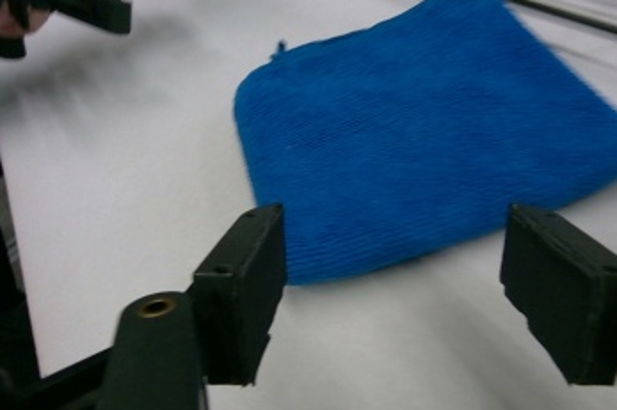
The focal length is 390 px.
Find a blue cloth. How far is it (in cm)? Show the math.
Location: (420, 119)
Endpoints: (255, 190), (570, 72)
Apparent span = sqrt((570 - 255)^2 + (190 - 72)^2) = 336 px
Physical span: about 15.6 cm
Depth = focal length * physical span / apparent span = 390 * 15.6 / 336 = 18.1 cm
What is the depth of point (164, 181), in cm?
21.9
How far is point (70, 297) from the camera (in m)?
0.18
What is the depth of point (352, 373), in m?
0.14
